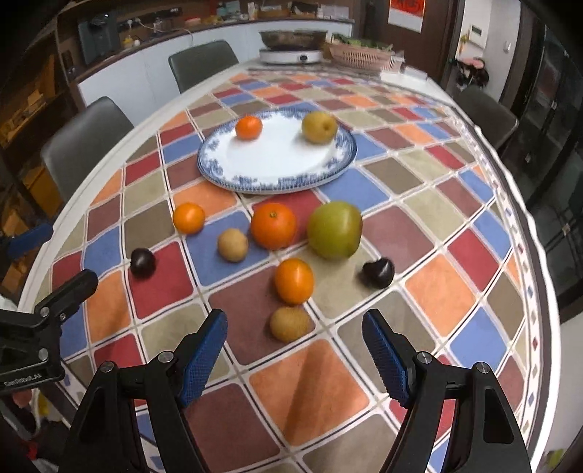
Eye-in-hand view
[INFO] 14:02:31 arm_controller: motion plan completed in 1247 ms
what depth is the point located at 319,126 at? 10.3 inches
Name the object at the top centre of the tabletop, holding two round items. It is a white plate with a blue patterned rim.
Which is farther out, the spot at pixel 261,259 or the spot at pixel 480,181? the spot at pixel 480,181
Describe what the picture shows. A robot gripper is held over a colourful tiled table with scattered round fruits and a plate, with chairs and a counter around it.
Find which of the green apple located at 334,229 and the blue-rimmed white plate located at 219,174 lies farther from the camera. the blue-rimmed white plate
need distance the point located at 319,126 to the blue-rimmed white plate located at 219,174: 5.6 inches
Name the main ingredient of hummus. Chickpeas
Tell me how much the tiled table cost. I can't tell the table's price from a photo.
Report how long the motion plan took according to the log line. The motion plan took 1247 ms.
